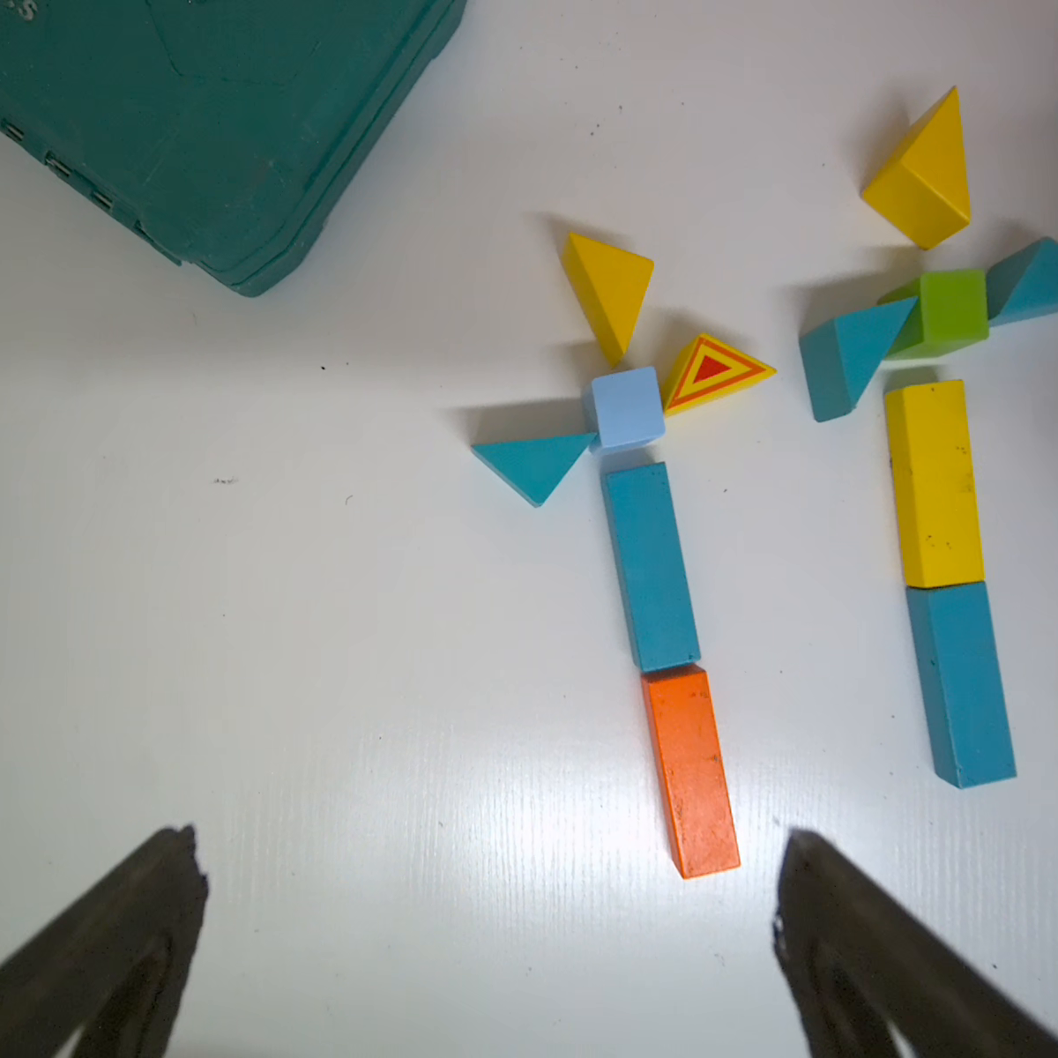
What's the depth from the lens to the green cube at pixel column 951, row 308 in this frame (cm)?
26.5 centimeters.

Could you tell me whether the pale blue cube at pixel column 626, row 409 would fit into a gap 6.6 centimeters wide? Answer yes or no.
Yes.

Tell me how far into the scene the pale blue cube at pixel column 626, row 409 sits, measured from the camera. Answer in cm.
26.4 centimeters.

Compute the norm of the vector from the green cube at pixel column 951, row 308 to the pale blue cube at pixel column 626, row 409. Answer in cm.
15.2 centimeters.

